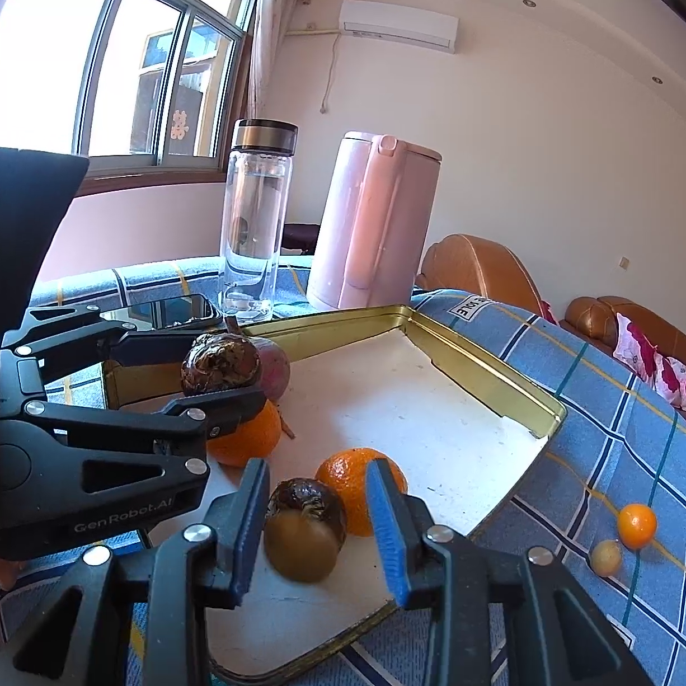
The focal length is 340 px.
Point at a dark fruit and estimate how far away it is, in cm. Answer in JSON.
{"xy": [222, 361], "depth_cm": 15.9}
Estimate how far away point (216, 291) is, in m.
0.402
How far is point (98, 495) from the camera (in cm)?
7.5
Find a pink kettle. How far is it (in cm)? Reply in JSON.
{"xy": [377, 209], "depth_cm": 28.6}
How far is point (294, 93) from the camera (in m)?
1.811
